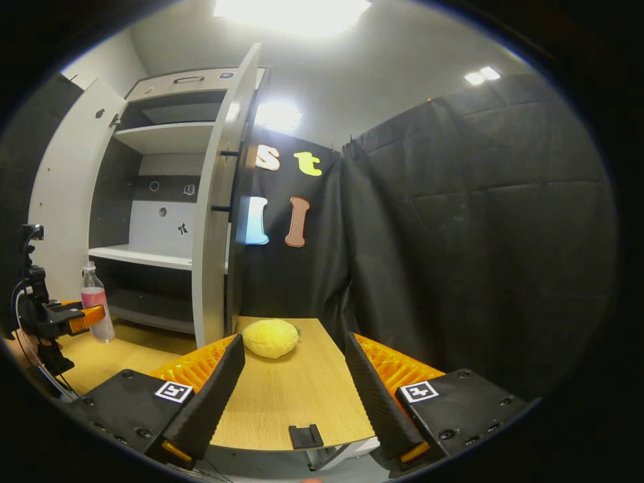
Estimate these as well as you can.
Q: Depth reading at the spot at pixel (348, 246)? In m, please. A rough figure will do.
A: Approx. 1.3 meters.
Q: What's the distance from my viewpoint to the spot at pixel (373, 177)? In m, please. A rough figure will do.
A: Approx. 1.2 meters.
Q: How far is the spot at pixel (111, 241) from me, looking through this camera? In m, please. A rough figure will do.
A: Approx. 0.5 meters.
